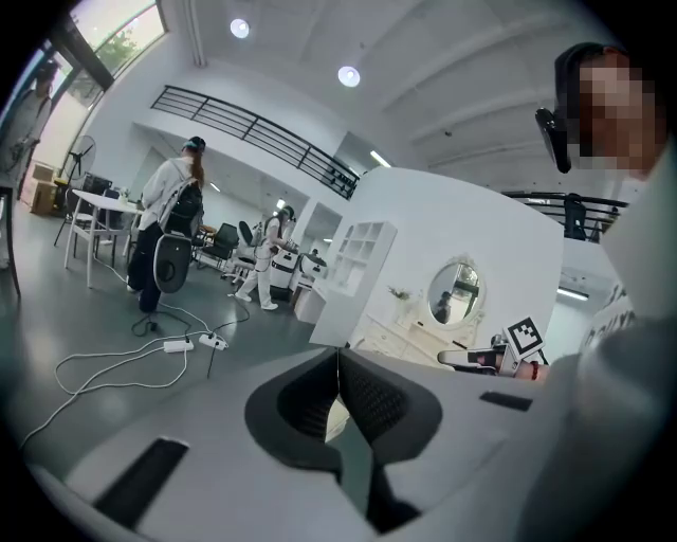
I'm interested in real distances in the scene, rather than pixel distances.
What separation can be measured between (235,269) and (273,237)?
1.537 m

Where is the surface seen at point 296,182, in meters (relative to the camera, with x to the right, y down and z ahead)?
(-0.934, -2.194, 3.627)

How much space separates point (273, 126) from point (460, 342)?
210.33 inches

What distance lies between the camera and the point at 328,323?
2032 millimetres

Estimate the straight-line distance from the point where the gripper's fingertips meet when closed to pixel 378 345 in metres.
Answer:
1.296

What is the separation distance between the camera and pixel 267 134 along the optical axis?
3.081m

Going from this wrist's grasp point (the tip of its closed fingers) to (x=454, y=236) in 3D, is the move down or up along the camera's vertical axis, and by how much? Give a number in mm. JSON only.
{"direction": "up", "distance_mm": 415}

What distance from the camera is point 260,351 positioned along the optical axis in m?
1.380

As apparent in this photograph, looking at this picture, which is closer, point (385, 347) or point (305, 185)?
point (385, 347)

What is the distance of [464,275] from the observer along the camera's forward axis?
47.78 inches

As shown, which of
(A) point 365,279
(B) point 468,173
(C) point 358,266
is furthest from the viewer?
(B) point 468,173

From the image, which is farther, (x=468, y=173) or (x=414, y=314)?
(x=468, y=173)

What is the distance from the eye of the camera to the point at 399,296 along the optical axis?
1.431 meters

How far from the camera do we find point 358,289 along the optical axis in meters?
2.129

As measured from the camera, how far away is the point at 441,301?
4.318 ft

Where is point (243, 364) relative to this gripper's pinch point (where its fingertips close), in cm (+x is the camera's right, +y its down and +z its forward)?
(-75.5, 72.5, 99.7)

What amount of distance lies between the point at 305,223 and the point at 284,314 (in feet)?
7.877

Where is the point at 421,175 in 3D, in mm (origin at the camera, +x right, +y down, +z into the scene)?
(1418, -1557, 2187)

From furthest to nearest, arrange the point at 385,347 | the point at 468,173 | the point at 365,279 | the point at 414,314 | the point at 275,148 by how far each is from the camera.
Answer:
the point at 468,173 → the point at 275,148 → the point at 365,279 → the point at 414,314 → the point at 385,347

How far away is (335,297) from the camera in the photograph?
200.5 centimetres

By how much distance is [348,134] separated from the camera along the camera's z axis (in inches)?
164.77

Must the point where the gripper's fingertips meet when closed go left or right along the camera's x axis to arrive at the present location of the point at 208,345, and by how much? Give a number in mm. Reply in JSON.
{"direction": "left", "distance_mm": 1075}

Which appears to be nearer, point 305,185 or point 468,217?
point 468,217

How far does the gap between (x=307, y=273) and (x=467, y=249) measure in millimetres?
2640

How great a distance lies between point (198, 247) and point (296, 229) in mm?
2239

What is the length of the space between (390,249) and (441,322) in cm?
124.7

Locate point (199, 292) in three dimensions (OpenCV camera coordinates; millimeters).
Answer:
(-1846, 302, 1799)
